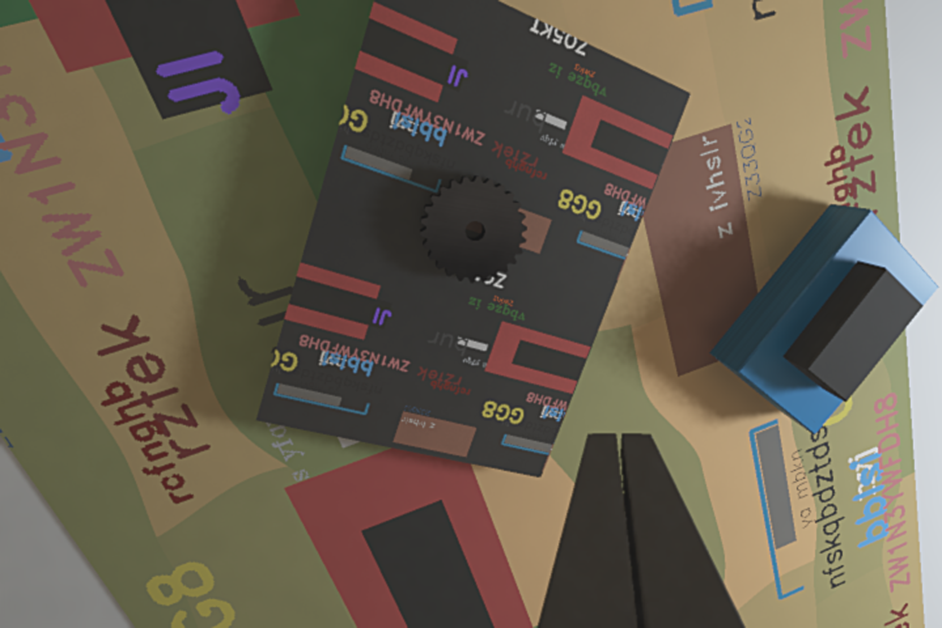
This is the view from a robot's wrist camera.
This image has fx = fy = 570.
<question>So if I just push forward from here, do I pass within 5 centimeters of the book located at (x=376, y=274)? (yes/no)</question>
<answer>No</answer>
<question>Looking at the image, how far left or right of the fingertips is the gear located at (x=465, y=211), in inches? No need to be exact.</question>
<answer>Left by 2 inches</answer>
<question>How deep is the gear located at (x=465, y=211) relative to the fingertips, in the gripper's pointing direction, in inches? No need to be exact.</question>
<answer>Around 4 inches</answer>
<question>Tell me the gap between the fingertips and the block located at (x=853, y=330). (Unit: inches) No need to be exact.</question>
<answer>Around 6 inches</answer>
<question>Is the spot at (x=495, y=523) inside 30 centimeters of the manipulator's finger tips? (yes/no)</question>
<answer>Yes</answer>
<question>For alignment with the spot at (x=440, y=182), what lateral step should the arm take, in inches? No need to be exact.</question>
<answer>Left by 2 inches</answer>
